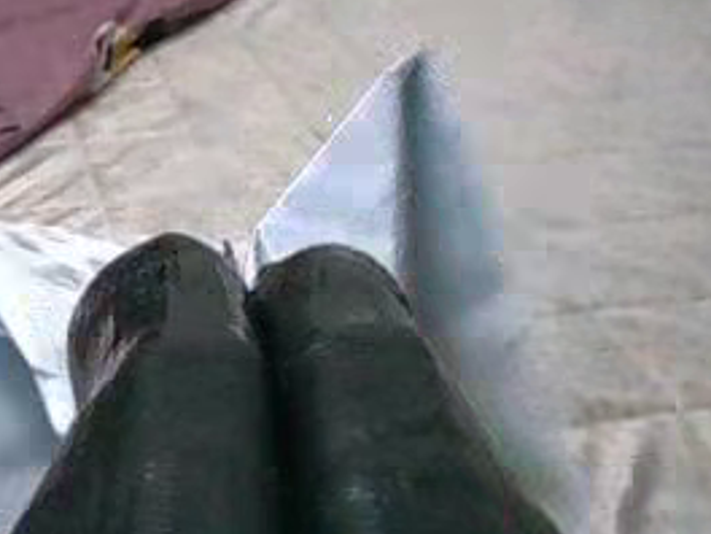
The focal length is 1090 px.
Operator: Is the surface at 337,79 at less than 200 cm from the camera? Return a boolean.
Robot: true
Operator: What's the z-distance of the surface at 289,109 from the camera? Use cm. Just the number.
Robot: 94.0
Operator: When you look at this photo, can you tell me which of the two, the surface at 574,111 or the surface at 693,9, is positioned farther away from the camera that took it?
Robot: surface at 693,9
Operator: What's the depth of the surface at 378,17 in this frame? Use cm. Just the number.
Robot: 110.6
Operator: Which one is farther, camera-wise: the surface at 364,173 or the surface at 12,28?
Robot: surface at 12,28
